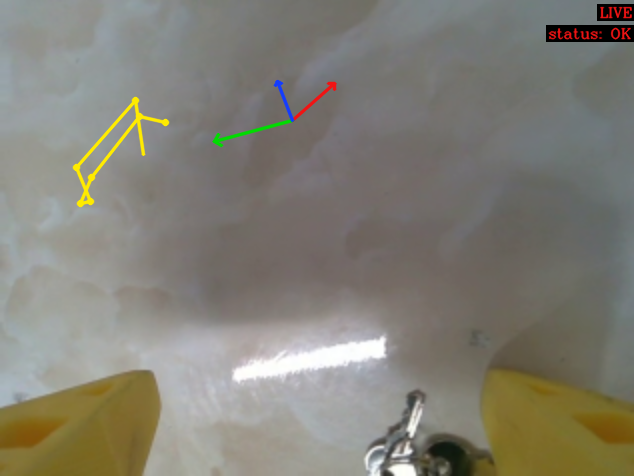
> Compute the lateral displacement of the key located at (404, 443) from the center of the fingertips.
Looks like 0.023 m to the right.
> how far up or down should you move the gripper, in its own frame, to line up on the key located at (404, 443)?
About 0.020 m down.
